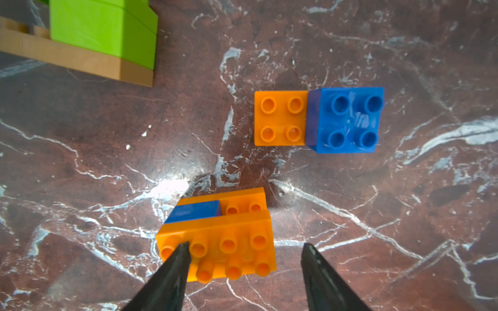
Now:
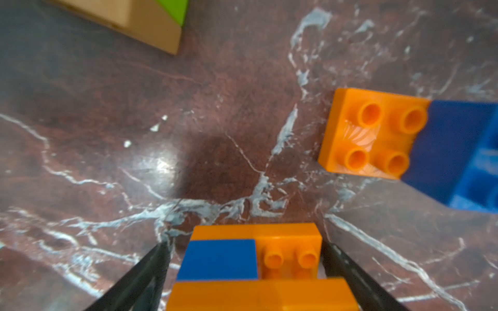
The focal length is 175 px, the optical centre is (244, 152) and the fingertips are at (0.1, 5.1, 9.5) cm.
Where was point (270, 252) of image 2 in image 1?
[229, 206]
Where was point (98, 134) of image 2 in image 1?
[109, 143]
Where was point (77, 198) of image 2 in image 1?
[98, 189]
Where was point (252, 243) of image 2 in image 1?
[216, 202]
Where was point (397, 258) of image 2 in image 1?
[331, 208]
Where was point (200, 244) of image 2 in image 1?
[181, 206]
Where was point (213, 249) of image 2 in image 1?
[188, 208]
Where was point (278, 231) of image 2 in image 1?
[235, 194]
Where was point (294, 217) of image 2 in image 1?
[247, 185]
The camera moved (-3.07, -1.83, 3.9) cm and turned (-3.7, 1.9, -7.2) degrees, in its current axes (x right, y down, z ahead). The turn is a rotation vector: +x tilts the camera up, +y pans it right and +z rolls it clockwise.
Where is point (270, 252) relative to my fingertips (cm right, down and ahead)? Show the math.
Same point in image 1: (229, 206)
Lens distortion: small
Corrected for the turn = (229, 206) rotated by (3.7, -1.9, 7.2) degrees = (218, 191)
Parallax in y = 191 - 252 = -61 px
Pixels from centre = 191 - 152 = 39 px
Depth = (focal length × move down - pixels from centre × move ahead) / parallax = (175 × (-1.83) - 39 × 3.9) / (-61) = (-320.25 - 152.1) / (-61) = -472.35 / (-61) = 7.7 cm
Right of the camera ≈ 1.2 cm
Down from the camera ≈ 4.1 cm
Offset = (right, down, depth) - fingertips = (1.2, 4.1, 7.7) - (0.1, 5.1, 9.5) = (1.1, -1.0, -1.8) cm
Would closing now pinch that exact spot? maybe
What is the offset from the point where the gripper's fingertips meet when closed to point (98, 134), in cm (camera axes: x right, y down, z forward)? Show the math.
Same point in image 1: (109, 143)
Lens distortion: small
Corrected for the turn = (109, 143) rotated by (3.7, -1.9, 7.2) degrees = (101, 113)
Parallax in y = 113 - 134 = -21 px
Pixels from centre = 113 - 152 = -39 px
Depth = (focal length × move down - pixels from centre × move ahead) / parallax = (175 × (-1.83) - (-39) × 3.9) / (-21) = (-320.25 - (-152.1)) / (-21) = -168.15 / (-21) = 8.0 cm
Right of the camera = (x - centre x) × depth / focal length = (98 - 244) × 8.0 / 175 = -6.7 cm
Down from the camera = (y - centre y) × depth / focal length = (134 - 152) × 8.0 / 175 = -0.8 cm
Offset = (right, down, depth) - fingertips = (-6.7, -0.8, 8.0) - (0.1, 5.1, 9.5) = (-6.8, -5.9, -1.5) cm
Would closing now pinch that exact spot? no
